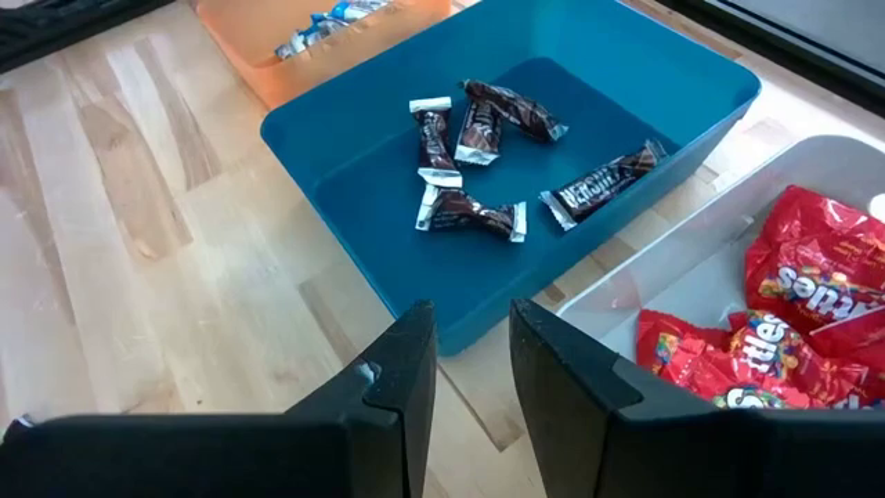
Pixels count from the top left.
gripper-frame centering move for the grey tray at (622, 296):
right: 79 millimeters and down: 45 millimeters
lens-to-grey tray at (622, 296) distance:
222 millimeters
